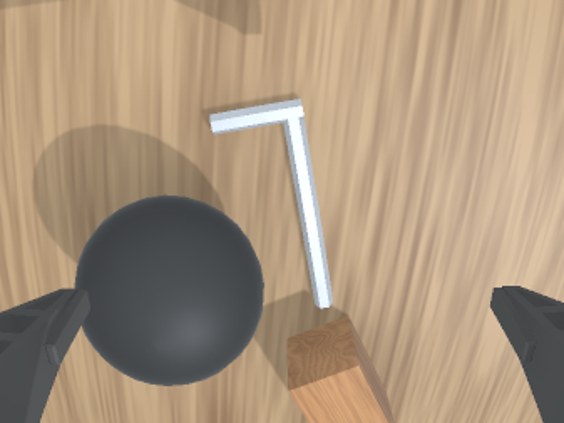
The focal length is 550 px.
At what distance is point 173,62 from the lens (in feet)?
0.616

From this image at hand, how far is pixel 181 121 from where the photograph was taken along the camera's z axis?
197 millimetres

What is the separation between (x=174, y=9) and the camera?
0.180 metres

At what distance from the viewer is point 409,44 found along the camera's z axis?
18.6 centimetres

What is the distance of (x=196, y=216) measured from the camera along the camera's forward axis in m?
0.171

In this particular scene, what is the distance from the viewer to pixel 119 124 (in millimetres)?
197

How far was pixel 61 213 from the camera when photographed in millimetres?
211

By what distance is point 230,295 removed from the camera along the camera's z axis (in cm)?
16.4

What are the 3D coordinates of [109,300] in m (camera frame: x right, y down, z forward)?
(-0.051, 0.026, 0.156)
